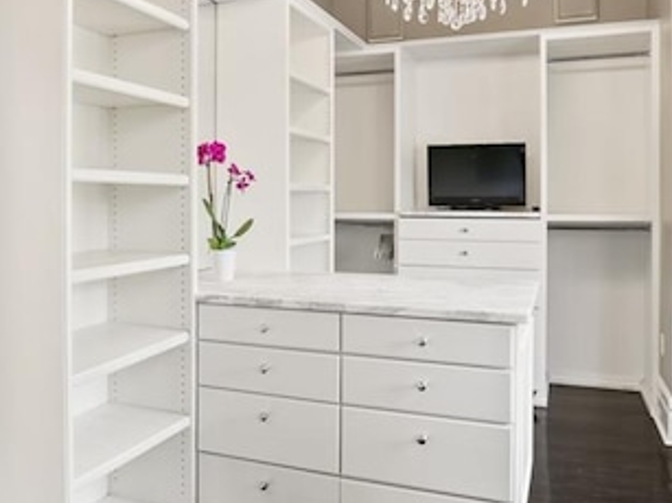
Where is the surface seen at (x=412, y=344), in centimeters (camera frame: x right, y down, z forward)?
(23, 29, 240)

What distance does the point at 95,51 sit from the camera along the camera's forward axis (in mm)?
2494

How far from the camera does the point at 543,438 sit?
13.3 ft

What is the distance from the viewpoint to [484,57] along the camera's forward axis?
5033mm

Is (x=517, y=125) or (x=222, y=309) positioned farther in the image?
(x=517, y=125)

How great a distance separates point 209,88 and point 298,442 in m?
1.88

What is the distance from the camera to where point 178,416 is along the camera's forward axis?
8.34ft

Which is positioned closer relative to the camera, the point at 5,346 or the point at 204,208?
the point at 5,346

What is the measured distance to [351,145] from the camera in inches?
208

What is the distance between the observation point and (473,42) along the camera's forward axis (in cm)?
471

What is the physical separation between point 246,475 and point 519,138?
3.28m

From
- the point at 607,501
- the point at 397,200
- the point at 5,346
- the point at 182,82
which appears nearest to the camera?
the point at 5,346

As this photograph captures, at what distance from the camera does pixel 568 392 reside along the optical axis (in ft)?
16.3

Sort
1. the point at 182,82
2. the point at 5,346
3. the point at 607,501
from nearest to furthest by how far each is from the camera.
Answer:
the point at 5,346
the point at 182,82
the point at 607,501

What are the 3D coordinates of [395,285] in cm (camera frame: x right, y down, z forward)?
(22, 13, 290)

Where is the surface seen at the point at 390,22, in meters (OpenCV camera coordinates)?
(0.37, -1.61, 5.09)

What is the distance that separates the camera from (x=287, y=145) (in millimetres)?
3463

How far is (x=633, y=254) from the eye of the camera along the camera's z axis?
5026 mm

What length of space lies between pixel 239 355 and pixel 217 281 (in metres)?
0.45

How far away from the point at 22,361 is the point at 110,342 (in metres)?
0.41

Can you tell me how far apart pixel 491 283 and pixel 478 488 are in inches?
37.2

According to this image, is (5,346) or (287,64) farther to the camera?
(287,64)

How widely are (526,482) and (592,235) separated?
2496mm
